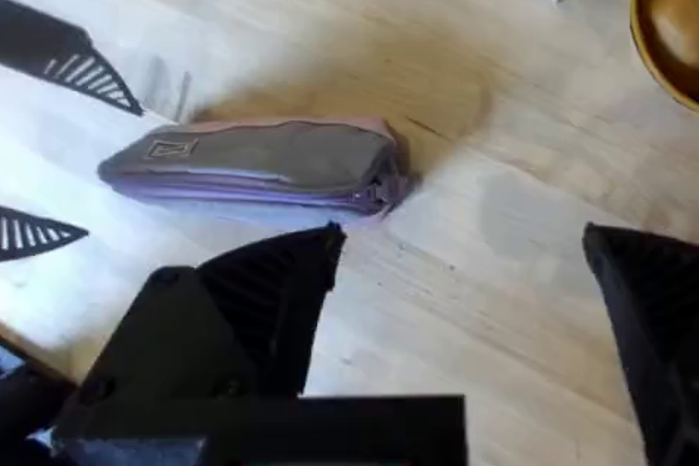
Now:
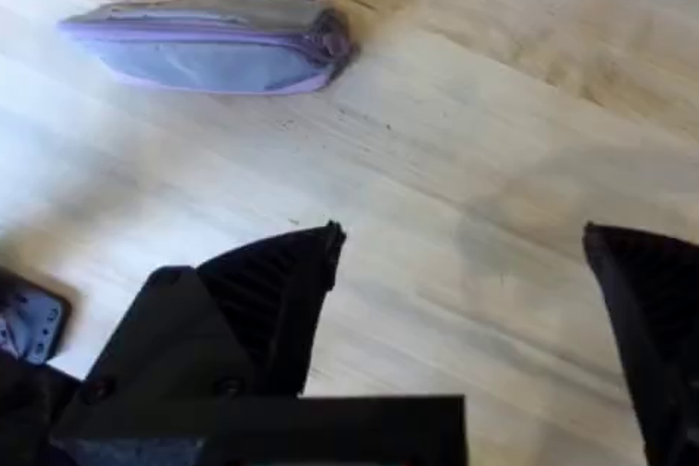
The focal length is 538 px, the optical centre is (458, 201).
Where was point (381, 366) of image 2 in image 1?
out of view
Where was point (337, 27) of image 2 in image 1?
[394, 164]
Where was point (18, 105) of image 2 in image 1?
[77, 218]
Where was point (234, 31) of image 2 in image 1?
[276, 192]
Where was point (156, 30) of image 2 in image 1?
[194, 185]
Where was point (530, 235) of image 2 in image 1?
[617, 407]
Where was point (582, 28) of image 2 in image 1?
[691, 165]
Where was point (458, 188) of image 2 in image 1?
[532, 345]
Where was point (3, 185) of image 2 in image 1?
[65, 298]
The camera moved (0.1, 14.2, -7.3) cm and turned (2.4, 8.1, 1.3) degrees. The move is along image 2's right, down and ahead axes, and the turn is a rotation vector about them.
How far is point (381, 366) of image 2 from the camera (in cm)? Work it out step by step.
Same point in image 1: out of view, so can't triangulate
Depth: about 50.9 cm
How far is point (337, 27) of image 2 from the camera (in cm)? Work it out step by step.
Same point in image 1: (394, 164)
Lens distortion: small
With the camera's turn undone = (394, 164) rotated by (-2.4, -8.1, -1.3) degrees = (315, 188)
Shift in y = 188 - 27 = 161 px
Pixels from centre = 188 - 201 = -13 px
Depth = (focal length * move down - pixels from centre * move ahead) / shift = (538 * 14.2 - (-13) * (-7.3)) / 161 = (7639.6 - 94.9) / 161 = 7544.7 / 161 = 46.9 cm
